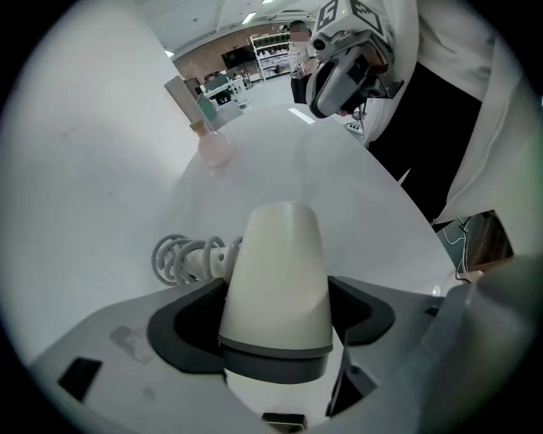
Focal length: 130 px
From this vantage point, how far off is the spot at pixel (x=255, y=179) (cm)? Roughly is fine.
23 cm

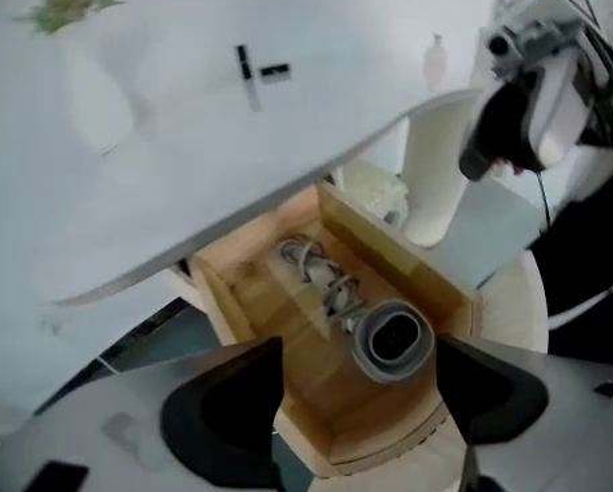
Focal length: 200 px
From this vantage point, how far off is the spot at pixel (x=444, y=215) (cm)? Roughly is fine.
60 cm

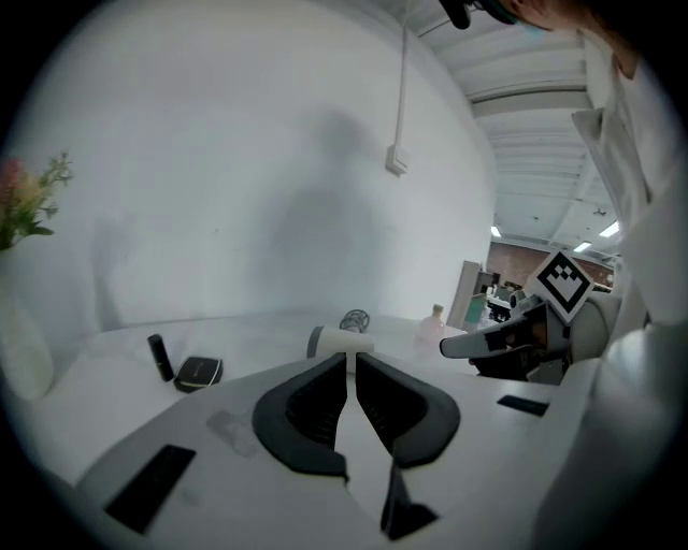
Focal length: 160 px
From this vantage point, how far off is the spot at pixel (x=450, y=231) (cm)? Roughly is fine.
92 cm

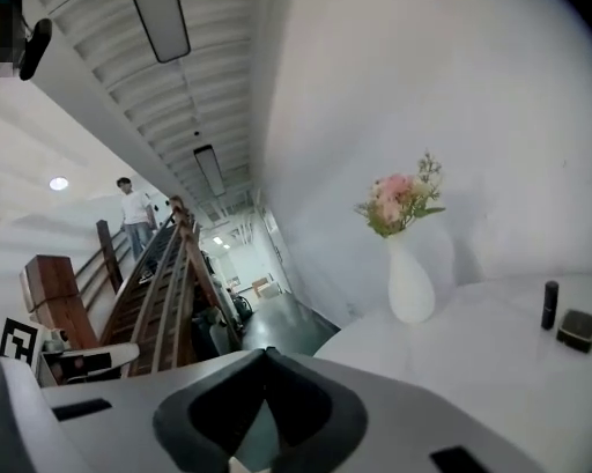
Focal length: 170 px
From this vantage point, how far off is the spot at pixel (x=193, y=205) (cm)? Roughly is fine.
293 cm

